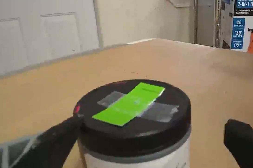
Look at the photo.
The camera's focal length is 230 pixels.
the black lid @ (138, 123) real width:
5.9 centimetres
